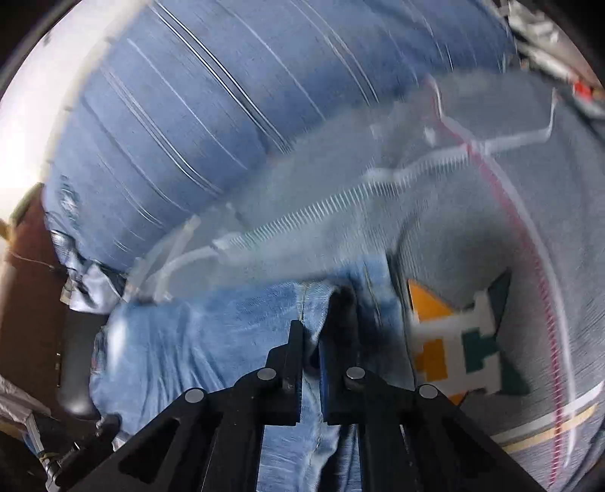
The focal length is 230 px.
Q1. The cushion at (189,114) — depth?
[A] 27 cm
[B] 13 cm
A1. [A] 27 cm

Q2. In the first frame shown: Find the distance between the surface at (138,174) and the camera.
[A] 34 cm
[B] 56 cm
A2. [A] 34 cm

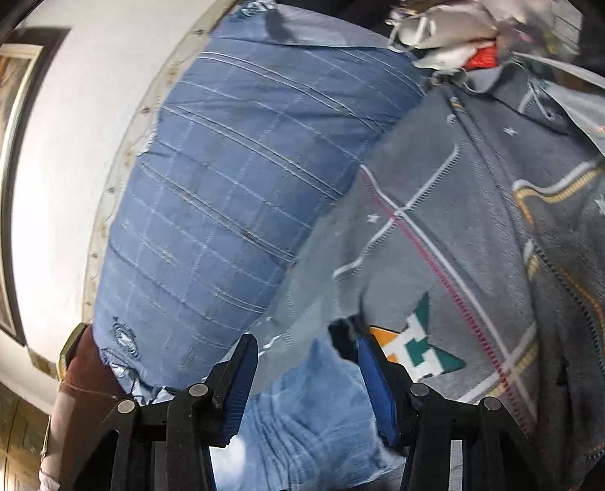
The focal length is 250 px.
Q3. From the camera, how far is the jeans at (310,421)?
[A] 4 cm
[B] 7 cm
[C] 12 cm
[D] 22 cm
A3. [D] 22 cm

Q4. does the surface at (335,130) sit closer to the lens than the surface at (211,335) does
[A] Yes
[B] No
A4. [A] Yes

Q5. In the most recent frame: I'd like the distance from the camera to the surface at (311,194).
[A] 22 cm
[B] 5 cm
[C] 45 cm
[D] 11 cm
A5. [C] 45 cm

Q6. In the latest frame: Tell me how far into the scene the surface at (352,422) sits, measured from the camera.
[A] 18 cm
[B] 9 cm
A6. [A] 18 cm

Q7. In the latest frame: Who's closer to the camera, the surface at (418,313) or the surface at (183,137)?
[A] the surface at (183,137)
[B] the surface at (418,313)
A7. [B] the surface at (418,313)

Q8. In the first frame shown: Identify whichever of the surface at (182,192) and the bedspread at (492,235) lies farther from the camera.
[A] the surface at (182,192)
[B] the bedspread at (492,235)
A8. [A] the surface at (182,192)

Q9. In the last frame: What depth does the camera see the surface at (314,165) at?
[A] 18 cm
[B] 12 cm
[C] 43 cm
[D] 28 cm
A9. [C] 43 cm

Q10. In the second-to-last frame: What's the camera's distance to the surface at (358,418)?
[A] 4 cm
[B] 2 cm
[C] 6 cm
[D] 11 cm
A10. [C] 6 cm

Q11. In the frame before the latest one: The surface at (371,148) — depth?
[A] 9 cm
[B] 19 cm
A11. [B] 19 cm

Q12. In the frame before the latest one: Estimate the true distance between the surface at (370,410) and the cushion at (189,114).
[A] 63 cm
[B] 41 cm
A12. [B] 41 cm

